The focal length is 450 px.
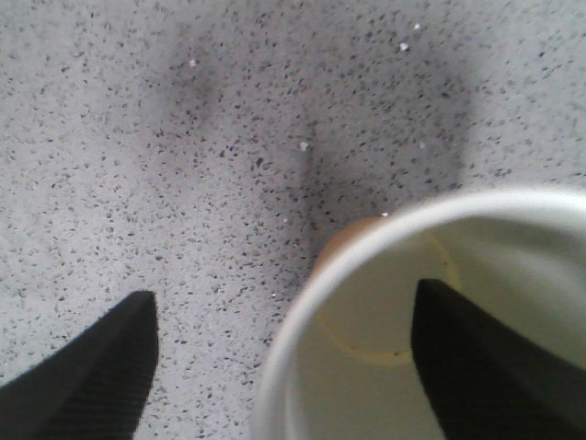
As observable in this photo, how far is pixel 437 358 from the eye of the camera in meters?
0.107

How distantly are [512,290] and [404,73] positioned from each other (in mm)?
100

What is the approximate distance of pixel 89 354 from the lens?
3.30 inches

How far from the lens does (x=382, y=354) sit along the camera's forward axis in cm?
20.2

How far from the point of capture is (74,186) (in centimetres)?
20.8

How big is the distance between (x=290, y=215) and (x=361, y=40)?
0.085 meters

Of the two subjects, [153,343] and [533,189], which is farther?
[533,189]

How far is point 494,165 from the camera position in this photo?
0.656 ft

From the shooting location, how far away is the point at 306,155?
0.665 ft

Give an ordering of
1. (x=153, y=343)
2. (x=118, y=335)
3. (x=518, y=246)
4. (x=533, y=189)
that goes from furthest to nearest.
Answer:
(x=533, y=189)
(x=518, y=246)
(x=153, y=343)
(x=118, y=335)

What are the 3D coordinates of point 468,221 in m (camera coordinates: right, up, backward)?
(0.069, 0.000, -0.182)

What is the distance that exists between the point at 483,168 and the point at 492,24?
0.063m

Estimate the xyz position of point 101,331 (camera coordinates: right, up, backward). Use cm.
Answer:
(-3.9, -2.3, -9.2)

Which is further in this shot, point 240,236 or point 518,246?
point 240,236

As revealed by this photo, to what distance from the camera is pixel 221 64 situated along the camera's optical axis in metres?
0.203

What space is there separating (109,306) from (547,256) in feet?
0.582

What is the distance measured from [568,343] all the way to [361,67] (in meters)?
0.131

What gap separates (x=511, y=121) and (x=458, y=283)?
74 millimetres

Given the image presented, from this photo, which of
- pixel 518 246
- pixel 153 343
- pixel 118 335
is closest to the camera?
pixel 118 335

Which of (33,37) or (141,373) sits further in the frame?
(33,37)

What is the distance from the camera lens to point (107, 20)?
205mm

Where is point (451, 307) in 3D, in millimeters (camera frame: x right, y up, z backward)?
(35, -19, -103)

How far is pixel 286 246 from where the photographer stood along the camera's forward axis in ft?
0.672
